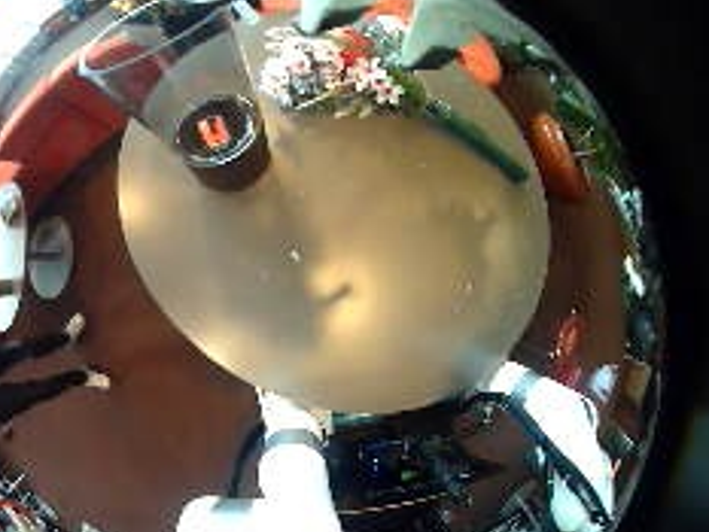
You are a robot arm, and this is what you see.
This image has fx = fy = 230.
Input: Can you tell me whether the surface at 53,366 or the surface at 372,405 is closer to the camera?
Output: surface at 372,405
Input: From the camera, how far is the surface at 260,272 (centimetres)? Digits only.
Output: 31
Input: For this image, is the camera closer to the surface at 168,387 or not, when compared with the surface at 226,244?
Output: No.
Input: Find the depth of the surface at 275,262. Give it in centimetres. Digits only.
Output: 32
